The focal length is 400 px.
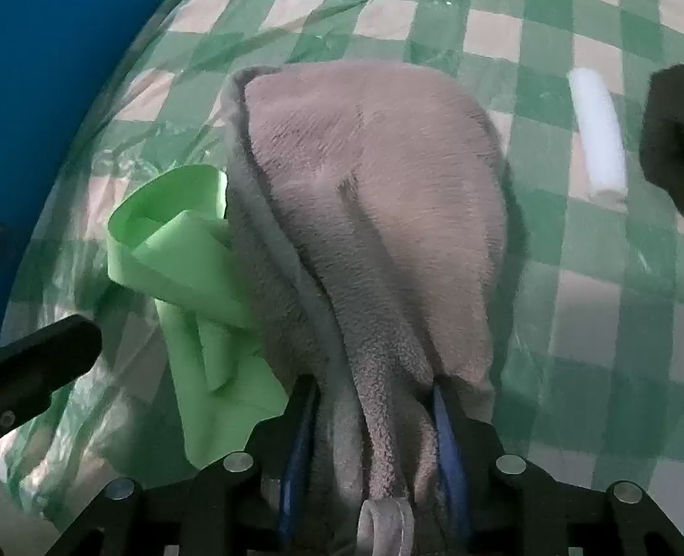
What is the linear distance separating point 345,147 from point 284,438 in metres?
0.089

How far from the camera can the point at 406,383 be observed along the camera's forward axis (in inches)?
3.98

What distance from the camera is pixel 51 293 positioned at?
16.1cm

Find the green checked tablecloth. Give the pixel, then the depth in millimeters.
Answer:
(680, 323), 124 millimeters

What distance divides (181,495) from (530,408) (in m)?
0.119

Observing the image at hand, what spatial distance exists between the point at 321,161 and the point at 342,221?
0.025m

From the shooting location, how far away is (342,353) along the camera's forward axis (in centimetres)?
10.1

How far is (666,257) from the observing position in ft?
0.435

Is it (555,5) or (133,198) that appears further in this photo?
(555,5)

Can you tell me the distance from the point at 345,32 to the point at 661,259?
0.190m

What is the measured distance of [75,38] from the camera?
16.8 cm

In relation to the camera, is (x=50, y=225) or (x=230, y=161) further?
(x=50, y=225)

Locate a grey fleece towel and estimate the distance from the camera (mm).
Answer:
(371, 194), 120 mm

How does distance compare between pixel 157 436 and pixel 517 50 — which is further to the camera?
pixel 517 50

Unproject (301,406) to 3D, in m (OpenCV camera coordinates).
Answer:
(-0.010, 0.032, 0.095)

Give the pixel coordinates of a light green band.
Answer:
[175, 253]

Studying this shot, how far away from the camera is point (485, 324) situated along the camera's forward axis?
0.114 metres

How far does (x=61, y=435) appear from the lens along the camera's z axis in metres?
0.144

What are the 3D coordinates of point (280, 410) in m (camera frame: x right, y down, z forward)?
(-0.023, 0.048, 0.140)

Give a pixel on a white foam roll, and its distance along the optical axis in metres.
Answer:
(601,134), 0.139 metres

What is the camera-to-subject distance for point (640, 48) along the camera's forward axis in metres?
0.149
